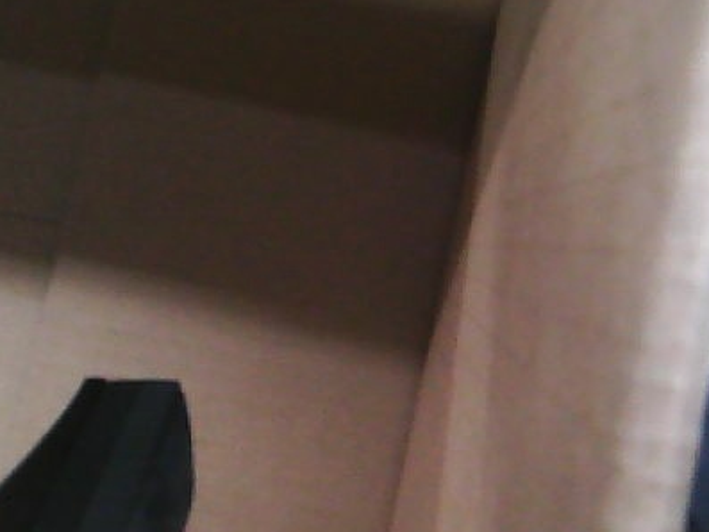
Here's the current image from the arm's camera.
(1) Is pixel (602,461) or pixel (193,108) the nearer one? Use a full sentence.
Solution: In this photo, of pixel (602,461) and pixel (193,108), the one closer to the camera is pixel (602,461).
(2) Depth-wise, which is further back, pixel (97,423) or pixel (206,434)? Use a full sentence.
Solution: Of pixel (97,423) and pixel (206,434), the one with the larger depth is pixel (206,434).
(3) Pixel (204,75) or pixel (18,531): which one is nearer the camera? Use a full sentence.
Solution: Between pixel (204,75) and pixel (18,531), the one that comes first in depth is pixel (18,531).
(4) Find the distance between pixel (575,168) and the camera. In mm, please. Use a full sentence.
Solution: Seen from the camera, pixel (575,168) lies at a depth of 83 millimetres.
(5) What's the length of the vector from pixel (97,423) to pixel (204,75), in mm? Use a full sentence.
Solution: Between pixel (97,423) and pixel (204,75), the distance is 221 millimetres.
